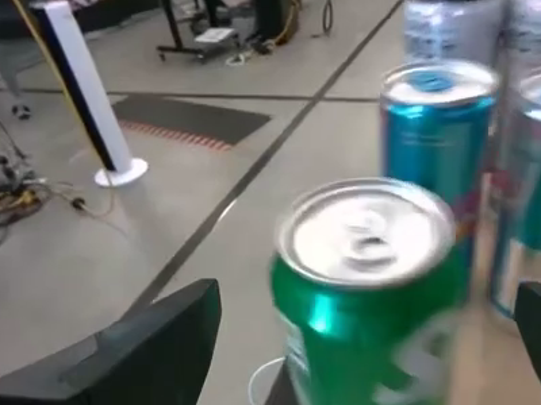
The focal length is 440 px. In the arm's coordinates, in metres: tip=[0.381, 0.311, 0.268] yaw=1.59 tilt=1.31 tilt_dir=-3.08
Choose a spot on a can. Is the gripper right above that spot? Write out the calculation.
Can: pixel (369, 312)
Spot straight below the gripper: (379, 364)
Gap right in the image ≈ -0.001 m
Gap up in the image ≈ 0.007 m
Image right, in the arm's axes = (cos(yaw), sin(yaw)) = (cos(1.59), sin(1.59)) = (-0.019, 1.000)
Image up, in the arm's axes = (-sin(yaw), cos(yaw)) = (-1.000, -0.019)
Move = gap right × image right + gap up × image up = -0.001 × (-0.019, 1.000) + 0.007 × (-1.000, -0.019) = (-0.007, -0.001) m
Goal = tip + move = (0.381, 0.311) + (-0.007, -0.001) = (0.374, 0.310) m
Distance to move = √((-0.007)² + (-0.001)²) = 0.007 m
Lined up (within 0.02 m)? 0.007 < 0.02, so yes
